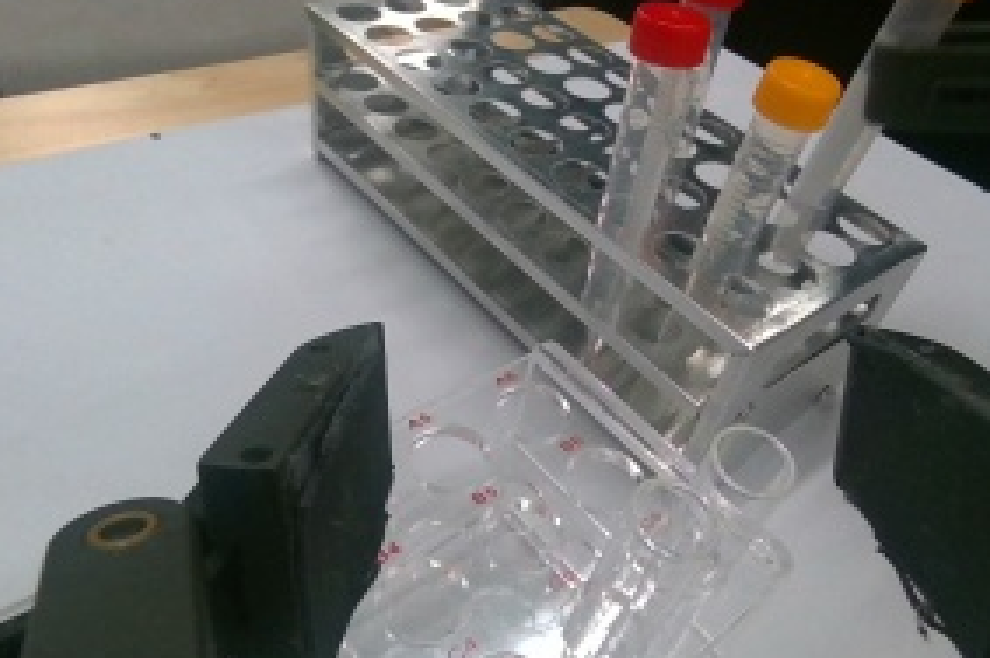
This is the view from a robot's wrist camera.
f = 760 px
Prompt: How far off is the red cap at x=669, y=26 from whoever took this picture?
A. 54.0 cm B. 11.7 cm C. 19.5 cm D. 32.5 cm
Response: C

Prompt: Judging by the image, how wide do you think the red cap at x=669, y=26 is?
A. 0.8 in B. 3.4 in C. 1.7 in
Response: A

